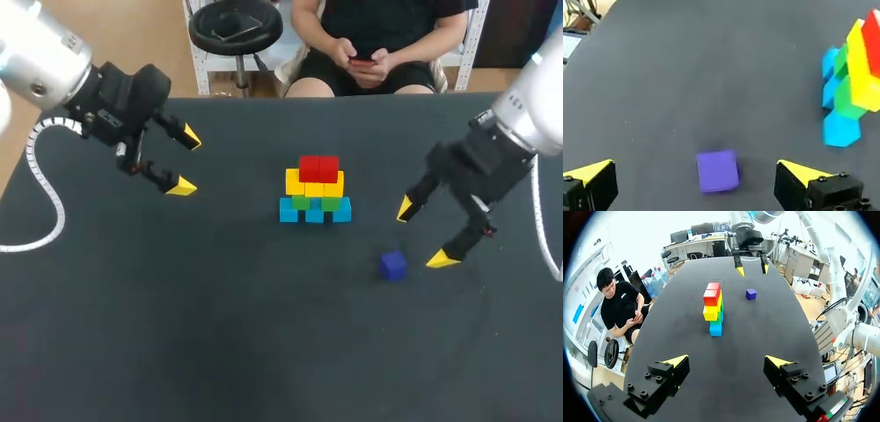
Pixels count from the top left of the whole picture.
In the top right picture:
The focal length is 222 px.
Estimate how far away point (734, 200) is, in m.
0.174
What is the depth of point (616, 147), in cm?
20.1
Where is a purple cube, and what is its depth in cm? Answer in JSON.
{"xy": [718, 170], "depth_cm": 16.1}
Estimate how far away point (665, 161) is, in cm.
19.5
